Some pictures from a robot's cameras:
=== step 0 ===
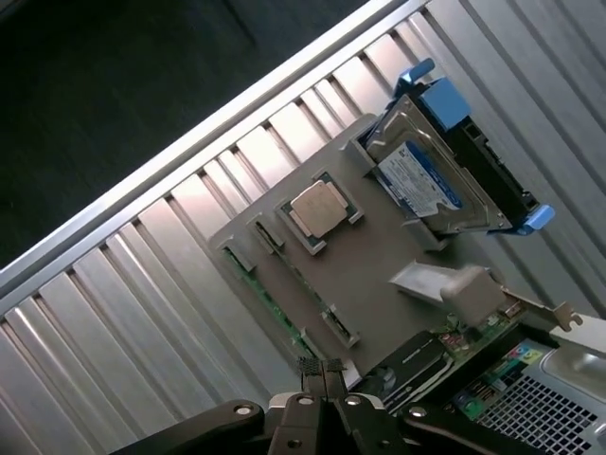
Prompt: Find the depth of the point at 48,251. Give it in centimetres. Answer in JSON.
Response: {"result_cm": 35.9}

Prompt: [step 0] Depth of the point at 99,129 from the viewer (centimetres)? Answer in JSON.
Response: {"result_cm": 121.8}

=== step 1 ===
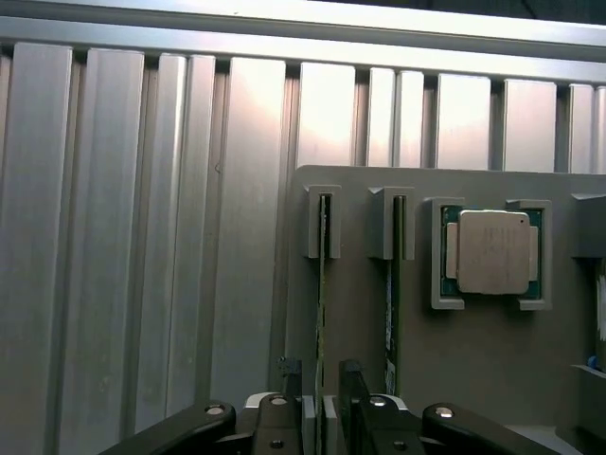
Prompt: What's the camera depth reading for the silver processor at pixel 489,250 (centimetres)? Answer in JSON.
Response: {"result_cm": 19.0}

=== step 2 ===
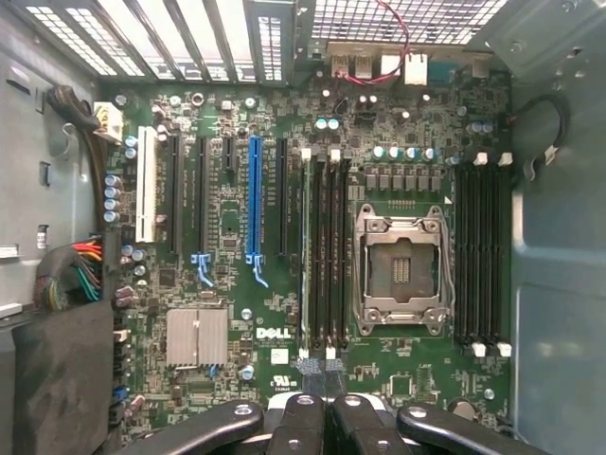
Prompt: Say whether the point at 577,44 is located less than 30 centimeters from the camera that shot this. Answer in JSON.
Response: {"result": true}

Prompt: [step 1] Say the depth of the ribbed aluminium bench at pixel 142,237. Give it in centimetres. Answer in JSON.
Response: {"result_cm": 20.6}

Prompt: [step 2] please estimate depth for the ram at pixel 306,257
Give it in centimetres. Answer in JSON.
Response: {"result_cm": 29.0}

